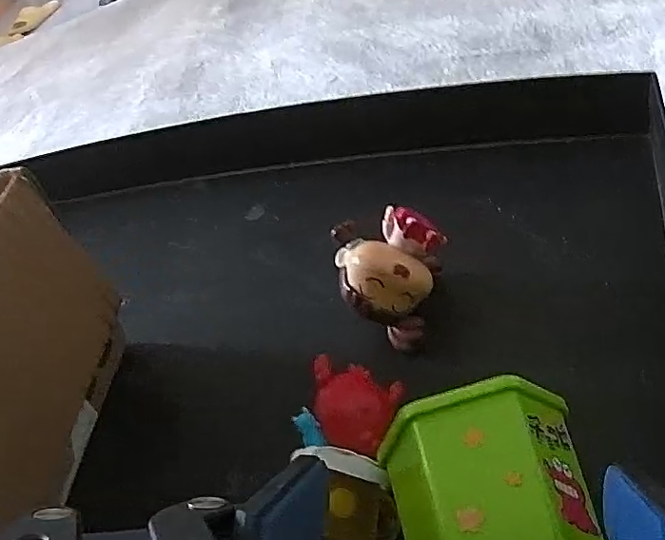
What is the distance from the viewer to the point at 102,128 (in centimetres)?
47.5

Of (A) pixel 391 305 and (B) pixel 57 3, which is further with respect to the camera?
(B) pixel 57 3

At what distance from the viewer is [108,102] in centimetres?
50.5

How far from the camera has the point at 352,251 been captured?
0.800ft

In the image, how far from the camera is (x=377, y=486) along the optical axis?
0.646 feet

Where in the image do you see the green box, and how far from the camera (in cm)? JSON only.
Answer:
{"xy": [490, 492], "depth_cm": 15.6}

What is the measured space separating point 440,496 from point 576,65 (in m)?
0.270

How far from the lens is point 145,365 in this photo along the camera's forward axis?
27.9cm

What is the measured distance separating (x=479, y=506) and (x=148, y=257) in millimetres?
218

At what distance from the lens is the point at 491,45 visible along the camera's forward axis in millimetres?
386

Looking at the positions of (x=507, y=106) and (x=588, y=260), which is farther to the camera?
(x=507, y=106)

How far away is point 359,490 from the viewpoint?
19.5 centimetres

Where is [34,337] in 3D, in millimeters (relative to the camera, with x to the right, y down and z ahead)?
(-102, 22, 226)

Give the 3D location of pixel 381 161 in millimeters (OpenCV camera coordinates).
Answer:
(21, -49, 320)

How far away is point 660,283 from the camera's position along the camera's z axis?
0.749 feet

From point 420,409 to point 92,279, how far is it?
0.141 metres

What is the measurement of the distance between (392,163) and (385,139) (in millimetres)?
12

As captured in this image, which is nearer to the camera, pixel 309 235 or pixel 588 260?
pixel 588 260
